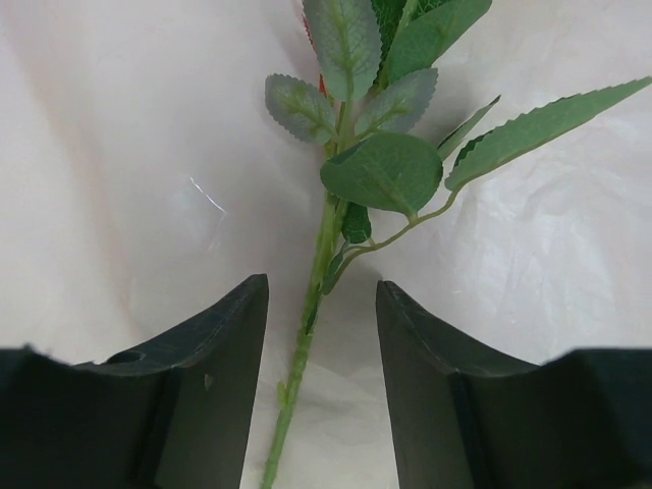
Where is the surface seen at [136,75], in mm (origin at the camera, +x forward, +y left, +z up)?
(154, 75, 66)

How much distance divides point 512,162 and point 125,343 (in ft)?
0.555

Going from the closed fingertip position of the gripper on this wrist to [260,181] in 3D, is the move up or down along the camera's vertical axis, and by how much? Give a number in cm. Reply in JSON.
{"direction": "up", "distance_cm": 4.2}

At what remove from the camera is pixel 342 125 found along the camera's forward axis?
5.04 inches

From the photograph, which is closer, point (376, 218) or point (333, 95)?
point (333, 95)

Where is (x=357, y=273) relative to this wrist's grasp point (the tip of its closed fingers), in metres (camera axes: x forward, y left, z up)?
(0.004, -0.014, 0.007)

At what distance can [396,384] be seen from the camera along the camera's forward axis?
10.9 cm

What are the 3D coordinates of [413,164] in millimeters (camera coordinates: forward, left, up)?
(100, -21, 20)

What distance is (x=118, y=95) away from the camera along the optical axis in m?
0.155

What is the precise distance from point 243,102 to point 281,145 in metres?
0.022

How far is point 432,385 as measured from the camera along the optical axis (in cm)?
7.3

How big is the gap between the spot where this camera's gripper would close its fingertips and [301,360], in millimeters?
30

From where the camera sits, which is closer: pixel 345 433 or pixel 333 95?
pixel 333 95

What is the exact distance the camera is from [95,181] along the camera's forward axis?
0.160m

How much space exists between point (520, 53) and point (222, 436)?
0.154m

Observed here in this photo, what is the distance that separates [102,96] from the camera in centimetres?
15.6

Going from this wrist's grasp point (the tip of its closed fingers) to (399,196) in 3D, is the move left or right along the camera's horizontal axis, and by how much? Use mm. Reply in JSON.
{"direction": "right", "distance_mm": 22}

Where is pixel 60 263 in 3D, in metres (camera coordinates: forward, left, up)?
(0.165, 0.111, -0.008)

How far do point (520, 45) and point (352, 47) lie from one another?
67 mm

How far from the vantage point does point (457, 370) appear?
0.067 meters

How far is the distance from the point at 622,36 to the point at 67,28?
0.675 ft

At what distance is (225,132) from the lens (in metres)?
0.153

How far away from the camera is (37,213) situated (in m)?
0.164

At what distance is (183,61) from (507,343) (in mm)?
164
